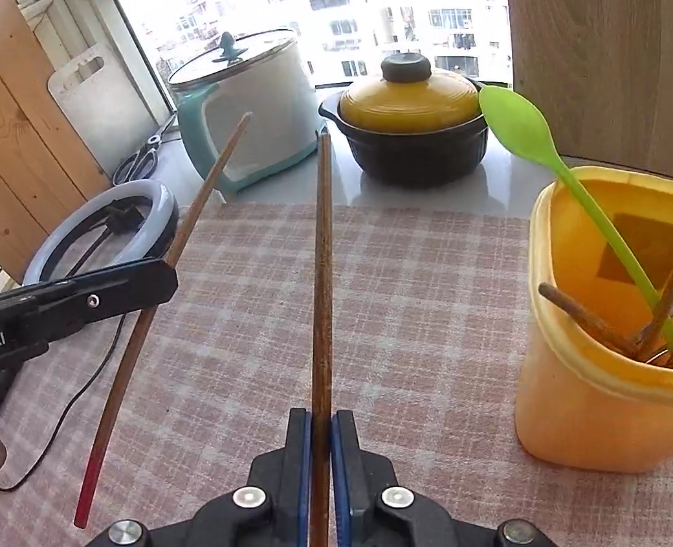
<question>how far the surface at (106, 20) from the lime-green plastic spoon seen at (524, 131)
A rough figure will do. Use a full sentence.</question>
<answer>A string stretched from the surface at (106, 20) to the lime-green plastic spoon seen at (524, 131) would measure 70cm.</answer>
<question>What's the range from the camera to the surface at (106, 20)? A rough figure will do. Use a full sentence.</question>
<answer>The camera's distance to the surface at (106, 20) comes out to 50cm.</answer>
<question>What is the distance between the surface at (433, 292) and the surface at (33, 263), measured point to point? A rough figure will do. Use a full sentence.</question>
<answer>The actual distance between the surface at (433, 292) and the surface at (33, 263) is close to 53cm.</answer>
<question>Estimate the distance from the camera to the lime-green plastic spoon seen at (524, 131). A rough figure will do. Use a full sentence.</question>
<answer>The range from the camera to the lime-green plastic spoon seen at (524, 131) is 15cm.</answer>
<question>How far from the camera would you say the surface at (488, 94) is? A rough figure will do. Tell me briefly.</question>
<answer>The surface at (488, 94) appears at a camera distance of 15cm.</answer>
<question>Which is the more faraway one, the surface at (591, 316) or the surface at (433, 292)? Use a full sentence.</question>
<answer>Given the surface at (591, 316) and the surface at (433, 292), the farther one from the lens is the surface at (433, 292).</answer>
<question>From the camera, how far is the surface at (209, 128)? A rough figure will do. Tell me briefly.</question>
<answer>The depth of the surface at (209, 128) is 39cm.</answer>
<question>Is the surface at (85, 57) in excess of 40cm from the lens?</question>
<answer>yep</answer>
